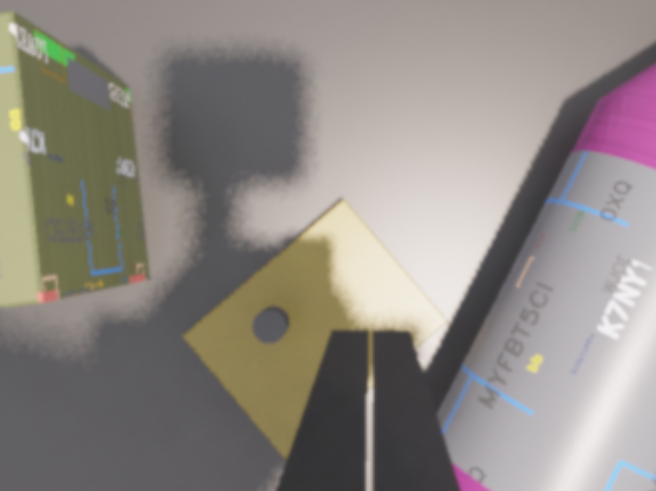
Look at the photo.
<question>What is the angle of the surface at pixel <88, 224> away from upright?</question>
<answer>0°.</answer>
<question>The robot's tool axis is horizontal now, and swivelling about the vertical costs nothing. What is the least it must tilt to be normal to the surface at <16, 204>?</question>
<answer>89°.</answer>
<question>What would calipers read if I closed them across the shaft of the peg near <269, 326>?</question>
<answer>0.010 m.</answer>
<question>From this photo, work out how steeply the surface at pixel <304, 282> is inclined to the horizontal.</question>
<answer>0°.</answer>
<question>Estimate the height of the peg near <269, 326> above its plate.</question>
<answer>0.013 m.</answer>
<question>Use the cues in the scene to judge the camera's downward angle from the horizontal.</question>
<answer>88°.</answer>
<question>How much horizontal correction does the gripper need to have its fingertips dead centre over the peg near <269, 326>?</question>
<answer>0.029 m.</answer>
